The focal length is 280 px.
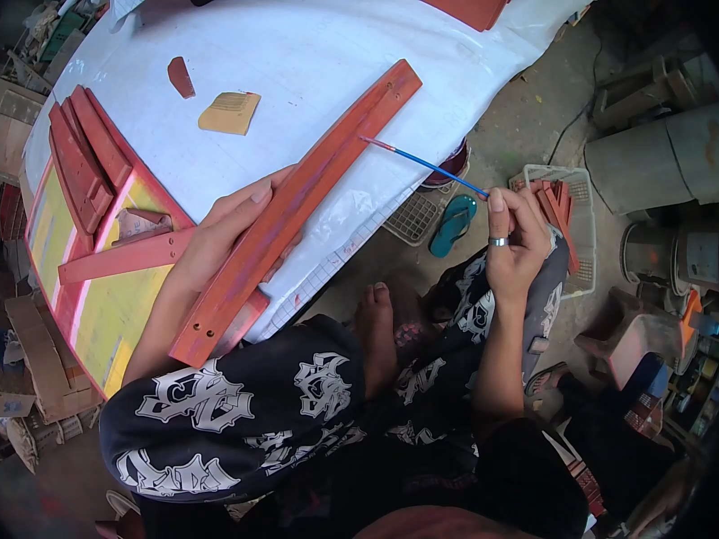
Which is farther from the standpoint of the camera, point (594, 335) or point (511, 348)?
point (594, 335)

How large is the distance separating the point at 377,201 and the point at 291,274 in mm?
115

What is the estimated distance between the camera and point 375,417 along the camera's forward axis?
37.7 centimetres

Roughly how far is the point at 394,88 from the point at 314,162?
0.116 metres

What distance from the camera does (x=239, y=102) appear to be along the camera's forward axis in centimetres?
25.4

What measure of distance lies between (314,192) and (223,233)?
0.275 ft

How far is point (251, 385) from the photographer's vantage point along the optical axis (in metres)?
0.263

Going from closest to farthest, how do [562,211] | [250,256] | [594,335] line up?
[250,256] → [562,211] → [594,335]

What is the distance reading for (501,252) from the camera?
9.59 inches

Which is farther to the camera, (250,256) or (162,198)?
(162,198)

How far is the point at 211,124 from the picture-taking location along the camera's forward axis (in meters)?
0.254

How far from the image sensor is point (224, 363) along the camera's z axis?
24.5 cm

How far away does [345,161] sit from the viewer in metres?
0.234

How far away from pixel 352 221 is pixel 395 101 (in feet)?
0.433

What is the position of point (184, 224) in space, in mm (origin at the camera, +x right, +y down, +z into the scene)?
(-198, -51, 267)

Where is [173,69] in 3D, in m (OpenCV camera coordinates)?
(-0.258, -0.286, 0.246)

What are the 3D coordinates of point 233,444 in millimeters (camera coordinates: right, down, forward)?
(-108, 157, 191)

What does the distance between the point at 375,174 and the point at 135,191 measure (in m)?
0.308

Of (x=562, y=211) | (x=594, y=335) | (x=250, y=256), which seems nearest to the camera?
(x=250, y=256)

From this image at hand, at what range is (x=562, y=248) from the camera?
1.178ft

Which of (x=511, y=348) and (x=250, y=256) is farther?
(x=511, y=348)

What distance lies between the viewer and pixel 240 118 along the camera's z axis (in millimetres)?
256

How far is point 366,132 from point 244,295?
185 mm
